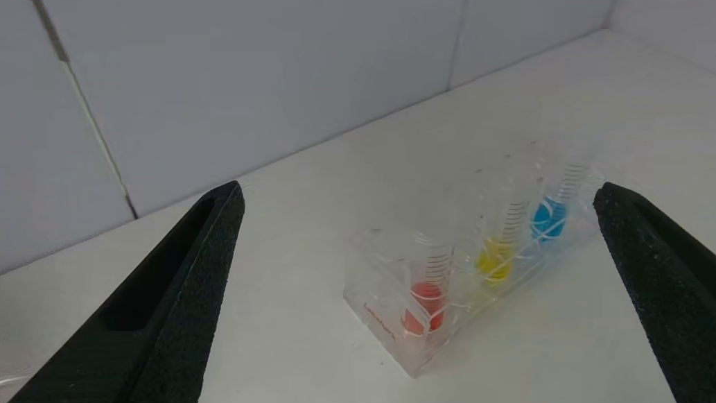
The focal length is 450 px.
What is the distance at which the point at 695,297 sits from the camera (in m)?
0.076

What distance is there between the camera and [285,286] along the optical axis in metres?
0.374

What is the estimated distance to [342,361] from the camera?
1.080 ft

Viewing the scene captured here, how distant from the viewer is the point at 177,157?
40.4cm

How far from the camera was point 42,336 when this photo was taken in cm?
33.6

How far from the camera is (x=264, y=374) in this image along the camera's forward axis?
12.66 inches

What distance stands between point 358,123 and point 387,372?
0.297 metres

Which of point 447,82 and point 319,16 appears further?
point 447,82

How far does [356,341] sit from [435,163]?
0.228 metres

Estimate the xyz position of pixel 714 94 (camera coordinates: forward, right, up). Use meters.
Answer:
(0.616, 0.517, 0.155)

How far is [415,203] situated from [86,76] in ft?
0.951

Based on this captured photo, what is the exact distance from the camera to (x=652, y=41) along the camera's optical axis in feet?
2.319

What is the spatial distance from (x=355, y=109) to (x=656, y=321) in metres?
0.446

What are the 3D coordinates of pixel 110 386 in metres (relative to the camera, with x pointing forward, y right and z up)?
(0.065, -0.035, -0.026)

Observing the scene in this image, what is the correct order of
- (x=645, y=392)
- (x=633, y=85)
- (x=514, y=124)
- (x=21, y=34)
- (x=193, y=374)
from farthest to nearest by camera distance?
(x=633, y=85) → (x=514, y=124) → (x=645, y=392) → (x=21, y=34) → (x=193, y=374)

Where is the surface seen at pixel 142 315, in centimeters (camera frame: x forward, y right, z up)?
(8.0, -3.8, -2.0)

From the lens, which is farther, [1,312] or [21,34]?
[1,312]

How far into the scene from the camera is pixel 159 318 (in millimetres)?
77

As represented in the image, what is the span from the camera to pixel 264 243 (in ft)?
1.326

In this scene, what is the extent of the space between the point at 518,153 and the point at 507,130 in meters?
0.043

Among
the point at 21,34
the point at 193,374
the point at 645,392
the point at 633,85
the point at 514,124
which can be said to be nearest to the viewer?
the point at 193,374

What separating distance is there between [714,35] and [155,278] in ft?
2.732

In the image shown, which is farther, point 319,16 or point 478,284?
point 319,16
